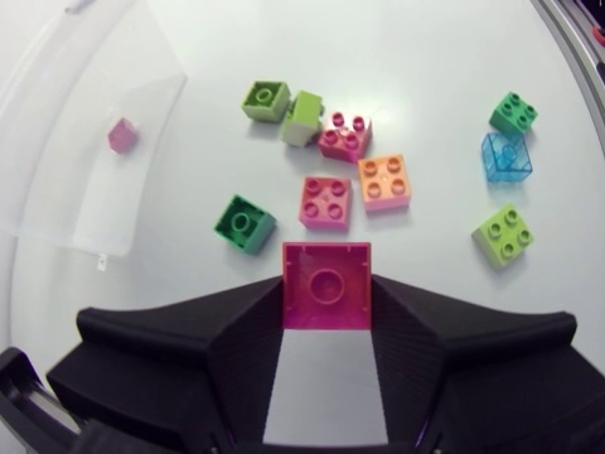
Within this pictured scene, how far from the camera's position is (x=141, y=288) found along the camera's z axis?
9.15 inches

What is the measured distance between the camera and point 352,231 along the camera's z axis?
19.7 cm

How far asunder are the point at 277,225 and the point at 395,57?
0.192 meters

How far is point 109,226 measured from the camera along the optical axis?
26.5cm

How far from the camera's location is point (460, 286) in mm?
167

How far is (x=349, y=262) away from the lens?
0.104 meters

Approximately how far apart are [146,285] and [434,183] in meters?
0.257

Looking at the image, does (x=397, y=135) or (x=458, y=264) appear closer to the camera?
(x=458, y=264)

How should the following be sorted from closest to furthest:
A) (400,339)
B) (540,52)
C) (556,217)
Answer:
(400,339)
(556,217)
(540,52)

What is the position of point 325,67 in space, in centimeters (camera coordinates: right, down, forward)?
(2.0, -15.3, 24.4)

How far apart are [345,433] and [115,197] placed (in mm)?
317

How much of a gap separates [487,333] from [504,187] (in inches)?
7.26

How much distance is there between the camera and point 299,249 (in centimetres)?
10.5

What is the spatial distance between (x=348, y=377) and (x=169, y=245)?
0.181m

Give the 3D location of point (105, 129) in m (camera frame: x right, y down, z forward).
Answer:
(-0.174, -0.080, 0.195)

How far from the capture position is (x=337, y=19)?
26.2 centimetres

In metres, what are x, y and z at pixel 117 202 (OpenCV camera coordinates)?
(-0.206, -0.023, 0.270)

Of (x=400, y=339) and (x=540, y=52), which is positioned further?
(x=540, y=52)

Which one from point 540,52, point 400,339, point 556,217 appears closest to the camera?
point 400,339

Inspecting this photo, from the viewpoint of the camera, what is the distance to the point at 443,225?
0.181 metres

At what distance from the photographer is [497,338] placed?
3.6 centimetres

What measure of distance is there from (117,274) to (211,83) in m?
0.226

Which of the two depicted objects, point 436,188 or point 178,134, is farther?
point 178,134
